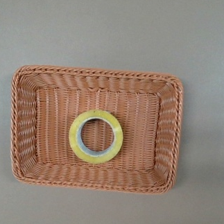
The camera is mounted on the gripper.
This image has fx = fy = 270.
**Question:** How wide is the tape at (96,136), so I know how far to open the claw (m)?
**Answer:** 0.112 m

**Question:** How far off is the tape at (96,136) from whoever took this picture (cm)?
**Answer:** 60.7 cm

